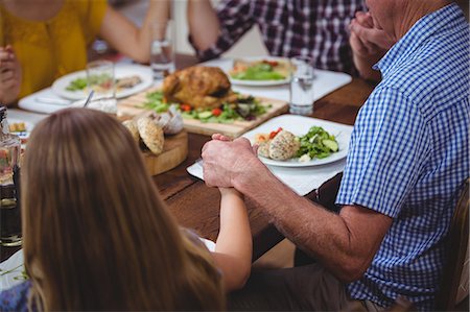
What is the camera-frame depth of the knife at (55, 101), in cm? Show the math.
Edges: (35, 98), (71, 103)
Actual size parallel to the image plane ~ 13.1 cm
Size in the image = sqrt((71 - 35)**2 + (103 - 98)**2) = 36 px
Focal length ~ 660 px
Distance = focal length * actual size / size in the image = 660 * 13.1 / 36 = 240.2 cm
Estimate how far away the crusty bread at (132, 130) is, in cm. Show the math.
Edges: (123, 121), (139, 143)
Actual size parallel to the image plane ~ 7.2 cm
Size in the image = sqrt((139 - 123)**2 + (143 - 121)**2) = 27 px
Distance = focal length * actual size / size in the image = 660 * 7.2 / 27 = 176.0 cm
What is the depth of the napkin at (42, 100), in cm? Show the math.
Edges: (17, 105), (73, 102)
Actual size parallel to the image plane ~ 19.7 cm
Size in the image = sqrt((73 - 17)**2 + (105 - 102)**2) = 56 px
Distance = focal length * actual size / size in the image = 660 * 19.7 / 56 = 232.2 cm
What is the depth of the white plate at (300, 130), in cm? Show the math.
Edges: (242, 136), (348, 145)
Actual size parallel to the image plane ~ 33.0 cm
Size in the image = sqrt((348 - 242)**2 + (145 - 136)**2) = 106 px
Distance = focal length * actual size / size in the image = 660 * 33.0 / 106 = 205.5 cm
